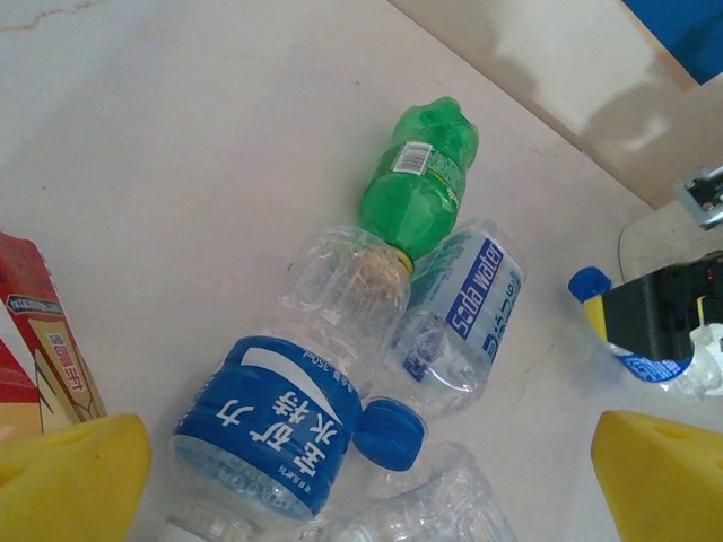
1. Imagine someone sliding the green bottle over to the blue-and-white label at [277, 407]. Right or left, in the image?
left
2. From what you can see on screen, is the blue-and-white label up or down from the green bottle?
down
3. If the green bottle were pushed to the blue-and-white label, would it move closer to the viewer or farther from the viewer?
closer
4. If the blue cap at [390, 431] were picked up and set down at the blue-and-white label, which way would it have moved across the image: left or right?
left
5. Which way in the image, up or down, should the robot move the green bottle to put it at the blue cap at [390, 431]?
down
6. Would the robot find the blue-and-white label narrow enough for its fingers, which open to 0.033 meters? Reply YES or NO.
NO
